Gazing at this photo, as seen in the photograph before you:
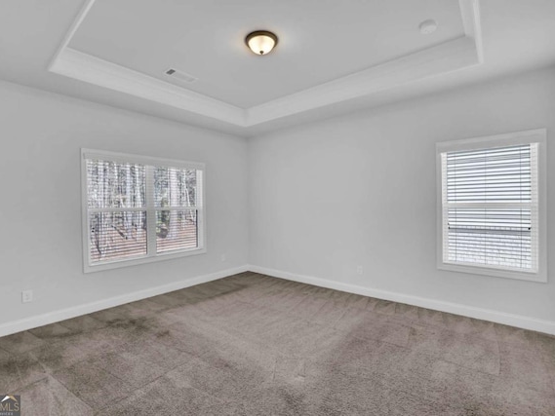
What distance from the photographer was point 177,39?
2.86 metres

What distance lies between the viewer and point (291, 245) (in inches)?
207

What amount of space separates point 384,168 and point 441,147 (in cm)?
72

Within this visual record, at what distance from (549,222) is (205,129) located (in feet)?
15.1

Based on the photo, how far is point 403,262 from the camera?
13.3ft

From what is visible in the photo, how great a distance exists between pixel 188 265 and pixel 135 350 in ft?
7.05

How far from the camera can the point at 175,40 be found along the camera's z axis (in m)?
2.88

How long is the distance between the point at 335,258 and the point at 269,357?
7.63ft

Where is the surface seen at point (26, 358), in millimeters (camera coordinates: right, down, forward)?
(-2164, 1296, 2598)

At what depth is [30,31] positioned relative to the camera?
2332 millimetres

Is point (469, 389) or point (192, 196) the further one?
point (192, 196)

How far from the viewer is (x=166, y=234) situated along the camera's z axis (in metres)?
4.59

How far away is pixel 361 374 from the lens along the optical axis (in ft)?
7.86

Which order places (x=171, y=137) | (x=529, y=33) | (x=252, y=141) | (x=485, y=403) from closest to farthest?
1. (x=485, y=403)
2. (x=529, y=33)
3. (x=171, y=137)
4. (x=252, y=141)

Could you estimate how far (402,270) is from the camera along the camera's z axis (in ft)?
13.3

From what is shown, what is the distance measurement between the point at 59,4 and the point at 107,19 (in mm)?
492

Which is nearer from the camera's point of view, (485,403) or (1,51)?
(485,403)

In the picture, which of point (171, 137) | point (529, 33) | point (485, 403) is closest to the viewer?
point (485, 403)

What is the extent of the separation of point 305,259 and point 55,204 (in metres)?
3.53

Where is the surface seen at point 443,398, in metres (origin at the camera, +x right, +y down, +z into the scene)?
(1.12, 1.30, 2.11)

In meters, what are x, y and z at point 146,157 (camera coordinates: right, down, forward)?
(-1.83, -0.71, 4.26)

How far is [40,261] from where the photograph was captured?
3.32 metres
